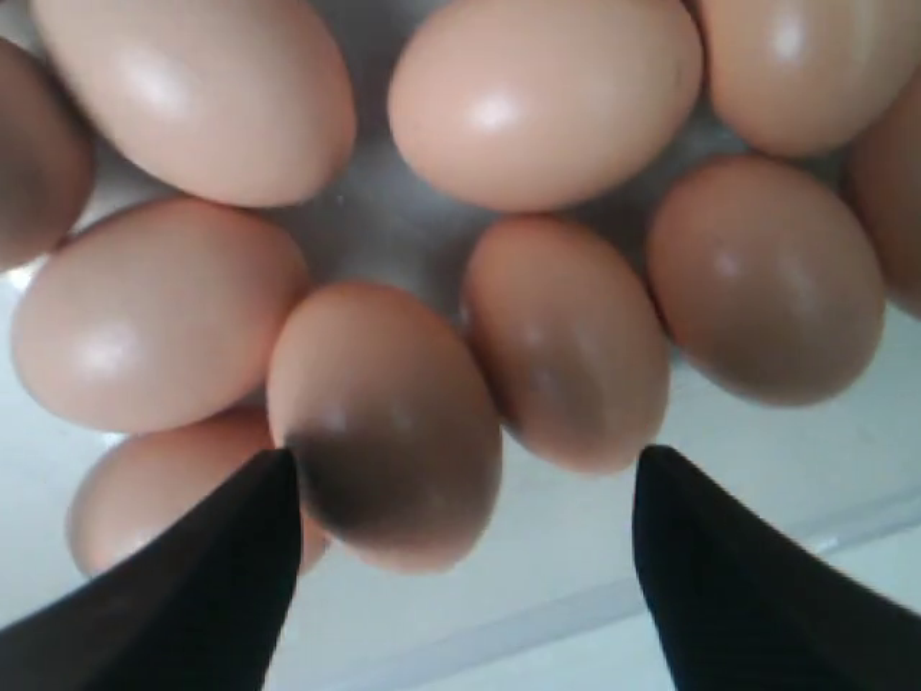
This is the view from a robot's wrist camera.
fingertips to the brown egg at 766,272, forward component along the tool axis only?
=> The brown egg at 766,272: 2.0 cm.
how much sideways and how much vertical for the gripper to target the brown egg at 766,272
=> Adjust 5.3 cm to the right and 3.4 cm up.
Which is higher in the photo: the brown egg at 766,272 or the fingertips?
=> The brown egg at 766,272 is higher in the photo.
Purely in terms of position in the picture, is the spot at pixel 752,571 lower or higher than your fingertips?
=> In the picture, the spot at pixel 752,571 appears lower than the fingertips.
